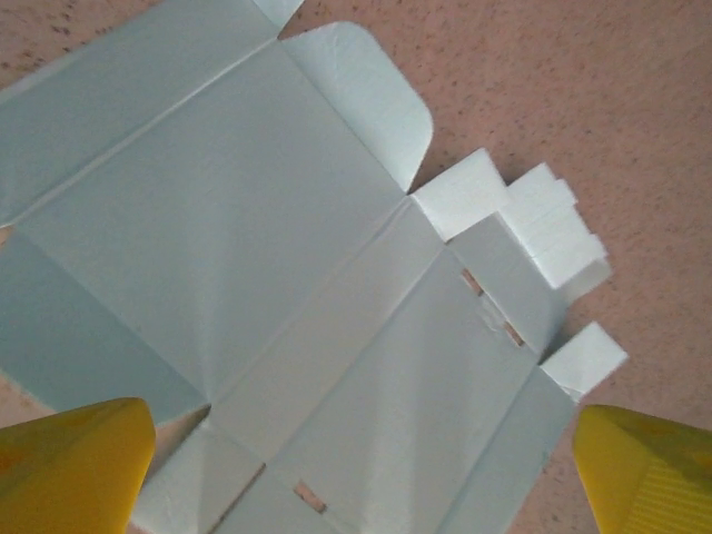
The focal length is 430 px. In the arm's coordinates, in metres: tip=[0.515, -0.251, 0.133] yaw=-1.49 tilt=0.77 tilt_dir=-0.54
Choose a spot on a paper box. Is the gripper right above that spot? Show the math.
Paper box: pixel (224, 247)
Spot straight below the gripper: (239, 372)
Gap right in the picture ≈ -0.009 m
Gap up in the picture ≈ 0.056 m
Picture right, in the arm's axes = (cos(yaw), sin(yaw)) = (cos(-1.49), sin(-1.49)) = (0.081, -0.997)
Picture up, in the arm's axes = (-sin(yaw), cos(yaw)) = (0.997, 0.081)
Move = gap right * picture right + gap up * picture up = -0.009 * (0.081, -0.997) + 0.056 * (0.997, 0.081) = (0.055, 0.014) m
Goal = tip + move = (0.515, -0.251) + (0.055, 0.014) = (0.570, -0.237) m
Length of the move = sqrt(0.055^2 + 0.014^2) = 0.057 m
Lined up (within 0.02 m)? 0.057 >= 0.02, so no
